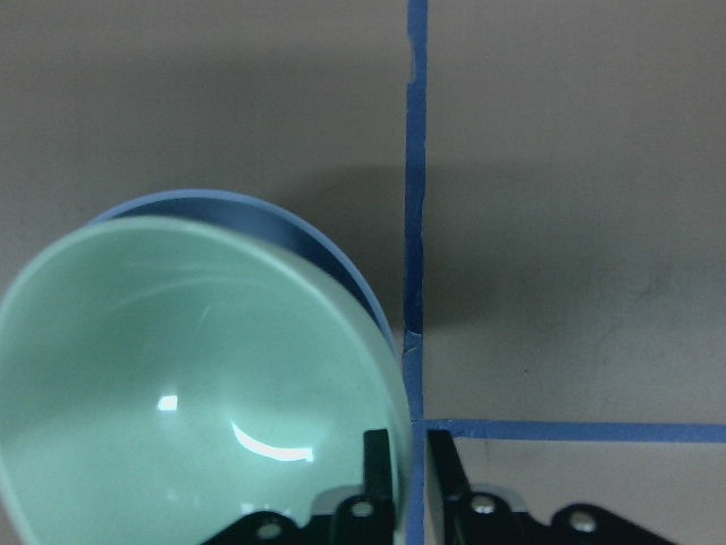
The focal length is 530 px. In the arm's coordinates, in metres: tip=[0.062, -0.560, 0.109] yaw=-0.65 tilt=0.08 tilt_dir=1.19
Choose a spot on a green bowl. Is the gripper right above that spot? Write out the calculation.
Green bowl: pixel (195, 380)
Where the gripper would land: (405, 450)
Gap right in the picture ≈ -0.089 m
Gap up in the picture ≈ 0.010 m
Picture right, in the arm's axes = (cos(yaw), sin(yaw)) = (cos(-0.65), sin(-0.65)) = (0.796, -0.605)
Picture up, in the arm's axes = (-sin(yaw), cos(yaw)) = (0.605, 0.796)
Move = gap right × picture right + gap up × picture up = -0.089 × (0.796, -0.605) + 0.010 × (0.605, 0.796) = (-0.065, 0.062) m
New position = tip + move = (0.062, -0.560) + (-0.065, 0.062) = (-0.003, -0.498) m
Distance to move = √((-0.065)² + 0.062²) = 0.090 m
Lined up (within 0.02 m)? 0.090 ≥ 0.02, so no
